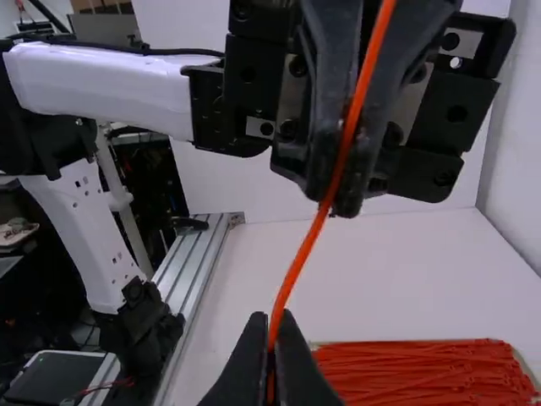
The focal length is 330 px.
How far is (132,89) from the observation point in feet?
0.801

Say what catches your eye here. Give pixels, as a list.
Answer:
- tie [300, 263]

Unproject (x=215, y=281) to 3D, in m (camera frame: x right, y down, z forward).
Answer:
(-0.124, 0.165, 0.738)

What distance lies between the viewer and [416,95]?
0.357 ft

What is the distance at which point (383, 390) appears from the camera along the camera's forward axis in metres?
0.470

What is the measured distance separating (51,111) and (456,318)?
648 millimetres

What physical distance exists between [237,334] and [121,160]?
5.040 ft

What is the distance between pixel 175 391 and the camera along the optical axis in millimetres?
517

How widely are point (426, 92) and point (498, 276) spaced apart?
0.676 meters

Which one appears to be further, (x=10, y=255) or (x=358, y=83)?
(x=10, y=255)

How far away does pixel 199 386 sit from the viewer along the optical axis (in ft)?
1.704

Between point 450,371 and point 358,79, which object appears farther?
point 450,371

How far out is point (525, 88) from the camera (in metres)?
0.677

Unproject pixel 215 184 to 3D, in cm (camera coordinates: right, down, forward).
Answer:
(-15.0, -5.9, 89.5)

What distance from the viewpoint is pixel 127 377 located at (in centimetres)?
49.4

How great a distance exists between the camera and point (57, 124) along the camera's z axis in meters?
0.328

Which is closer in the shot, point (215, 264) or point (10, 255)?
point (215, 264)

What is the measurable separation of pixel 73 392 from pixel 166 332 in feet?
0.614
